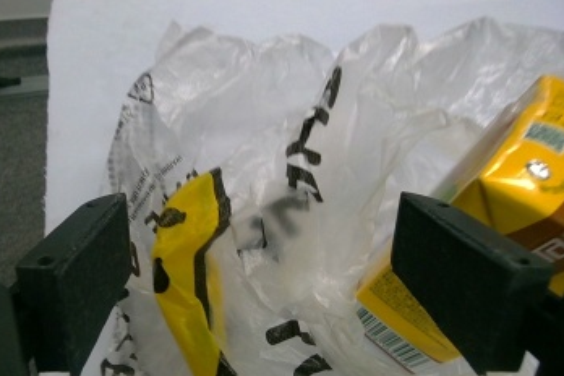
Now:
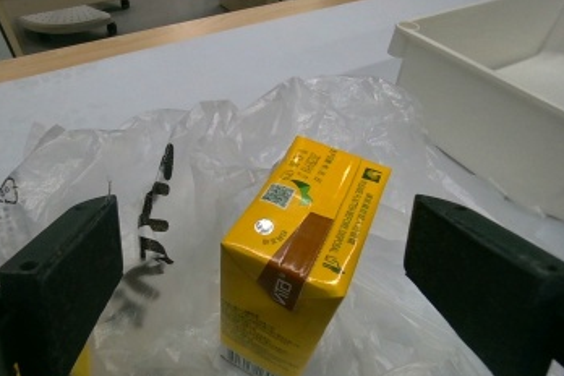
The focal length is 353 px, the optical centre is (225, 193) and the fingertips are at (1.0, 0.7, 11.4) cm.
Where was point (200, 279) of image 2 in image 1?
[345, 225]
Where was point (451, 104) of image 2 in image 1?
out of view
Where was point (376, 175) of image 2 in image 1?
out of view
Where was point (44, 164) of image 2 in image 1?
[184, 67]
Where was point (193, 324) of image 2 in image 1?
[328, 273]
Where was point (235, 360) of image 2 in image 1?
[365, 322]
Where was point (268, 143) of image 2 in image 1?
[442, 90]
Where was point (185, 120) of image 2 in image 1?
[359, 43]
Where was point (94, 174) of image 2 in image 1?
[239, 88]
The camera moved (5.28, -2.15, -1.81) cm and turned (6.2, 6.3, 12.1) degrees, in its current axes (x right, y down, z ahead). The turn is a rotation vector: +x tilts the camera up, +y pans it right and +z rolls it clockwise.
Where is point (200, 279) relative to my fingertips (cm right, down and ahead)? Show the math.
Same point in image 1: (345, 225)
Lens distortion: small
With the camera's turn undone = (345, 225) rotated by (-6.2, -6.3, -12.1) degrees = (312, 241)
Disparity in x = 312 - 200 = 112 px
Pixels from centre = 312 - 225 = 87 px
Depth = (focal length * move right - pixels from centre * move ahead) / disparity = (353 * 5.28 - 87 * (-1.81)) / 112 = (1863.84 - (-157.47)) / 112 = 2021.31 / 112 = 18.0 cm
Right of the camera = (x - centre x) * depth / focal length = (200 - 225) * 18.0 / 353 = -1.3 cm
Down from the camera = (y - centre y) * depth / focal length = (279 - 193) * 18.0 / 353 = 4.4 cm
From the fingertips = (right, down, depth) - fingertips = (-1.3, 4.4, 18.0) - (1.0, 0.7, 11.4) = (-2.3, 3.7, 6.6) cm
Is that point where the fingertips would close? no
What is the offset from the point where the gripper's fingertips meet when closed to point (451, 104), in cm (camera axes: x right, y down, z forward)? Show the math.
Same point in image 1: out of view, so can't triangulate
Estimated depth ~ 27.5 cm
Right of the camera ~ 17.8 cm
Down from the camera ~ -7.0 cm
From the fingertips = (right, down, depth) - fingertips = (17.8, -7.0, 27.5) - (1.0, 0.7, 11.4) = (16.8, -7.7, 16.1) cm
Is that point where the fingertips would close? no
